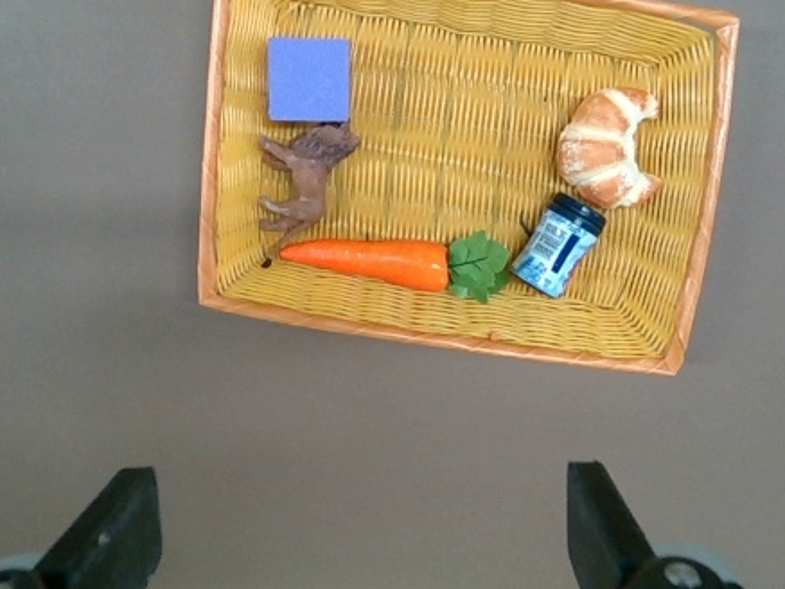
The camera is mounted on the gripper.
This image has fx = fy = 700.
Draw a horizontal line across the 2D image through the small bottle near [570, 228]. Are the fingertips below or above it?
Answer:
below
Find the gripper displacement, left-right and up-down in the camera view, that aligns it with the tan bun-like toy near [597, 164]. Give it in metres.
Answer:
right 0.161, then up 0.060
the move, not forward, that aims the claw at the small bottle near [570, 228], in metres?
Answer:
right 0.142, then up 0.008
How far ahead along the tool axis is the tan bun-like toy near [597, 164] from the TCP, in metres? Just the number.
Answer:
0.392
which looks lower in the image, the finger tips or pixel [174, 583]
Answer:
pixel [174, 583]
